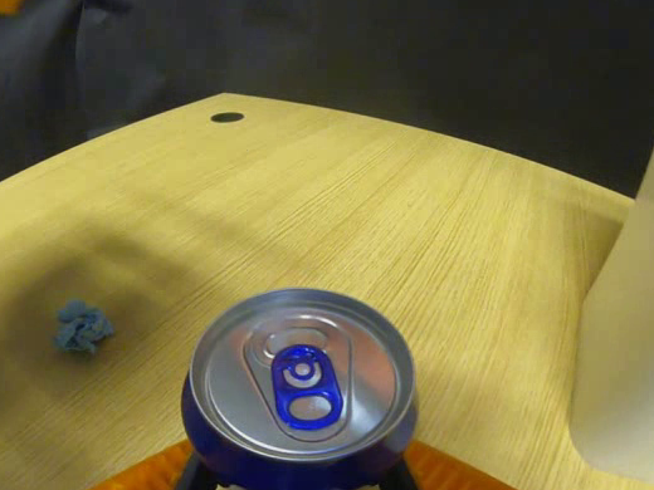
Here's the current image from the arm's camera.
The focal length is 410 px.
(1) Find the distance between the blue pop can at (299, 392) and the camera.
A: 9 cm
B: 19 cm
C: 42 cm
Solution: A: 9 cm
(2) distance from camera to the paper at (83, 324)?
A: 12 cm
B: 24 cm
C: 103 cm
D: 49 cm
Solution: B: 24 cm
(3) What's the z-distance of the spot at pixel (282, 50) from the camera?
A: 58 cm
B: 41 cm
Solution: A: 58 cm
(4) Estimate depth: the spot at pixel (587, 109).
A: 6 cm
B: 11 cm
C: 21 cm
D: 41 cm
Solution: D: 41 cm
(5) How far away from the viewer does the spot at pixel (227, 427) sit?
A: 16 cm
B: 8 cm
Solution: B: 8 cm
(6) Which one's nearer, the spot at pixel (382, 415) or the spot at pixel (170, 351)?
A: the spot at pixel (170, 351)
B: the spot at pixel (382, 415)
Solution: B: the spot at pixel (382, 415)
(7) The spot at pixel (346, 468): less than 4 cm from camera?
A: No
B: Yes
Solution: A: No
